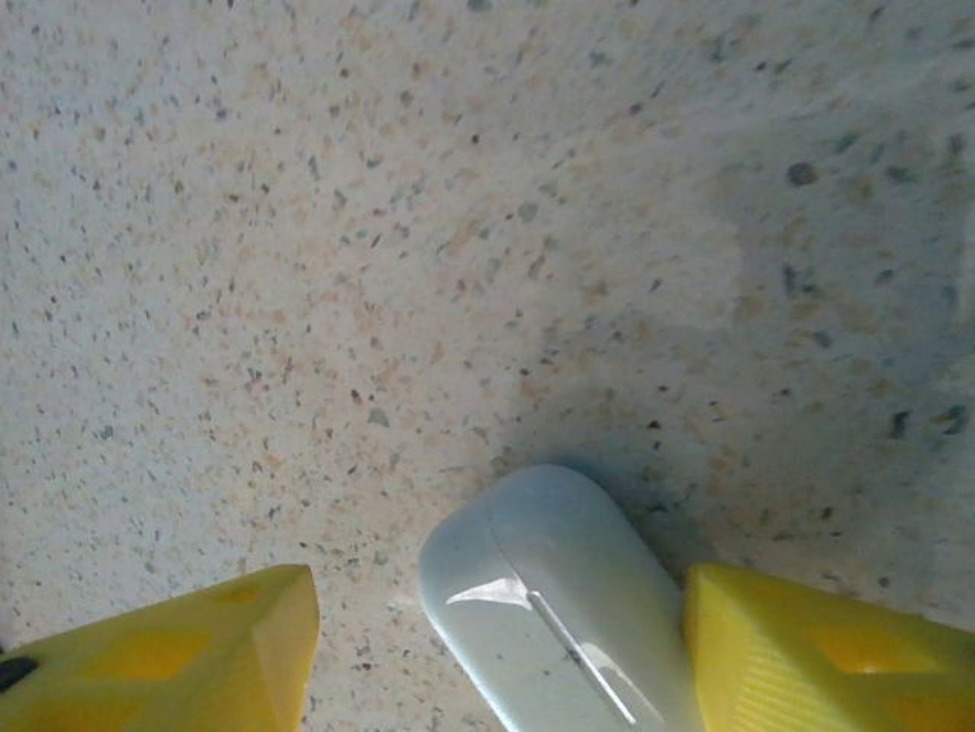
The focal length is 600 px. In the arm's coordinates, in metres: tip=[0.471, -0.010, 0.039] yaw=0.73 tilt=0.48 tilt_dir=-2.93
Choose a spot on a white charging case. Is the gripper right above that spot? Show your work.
White charging case: at (556, 610)
Going straight down, the gripper lands at: (511, 576)
Offset right in the image: about 0.008 m
Offset up in the image: about -0.005 m
Image right, in the arm's axes = (cos(yaw), sin(yaw)) = (cos(0.73), sin(0.73)) = (0.745, 0.667)
Image up, in the arm's axes = (-sin(yaw), cos(yaw)) = (-0.667, 0.745)
Move = offset right * image right + offset up * image up = 0.008 * (0.745, 0.667) + (-0.005) * (-0.667, 0.745) = (0.009, 0.002) m
Goal = tip + move = (0.471, -0.010) + (0.009, 0.002) = (0.480, -0.008) m
Length of the move = sqrt(0.009^2 + 0.002^2) = 0.009 m
Lined up (within 0.02 m)? 0.009 < 0.02, so yes
